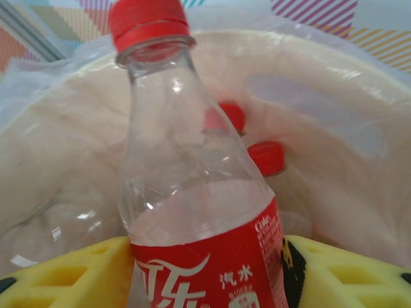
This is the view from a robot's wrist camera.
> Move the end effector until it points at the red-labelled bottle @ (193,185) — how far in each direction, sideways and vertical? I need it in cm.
Approximately 0.4 centimeters left and 2.7 centimeters up.
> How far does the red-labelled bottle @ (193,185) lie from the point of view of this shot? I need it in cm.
8.3 centimeters from the camera.
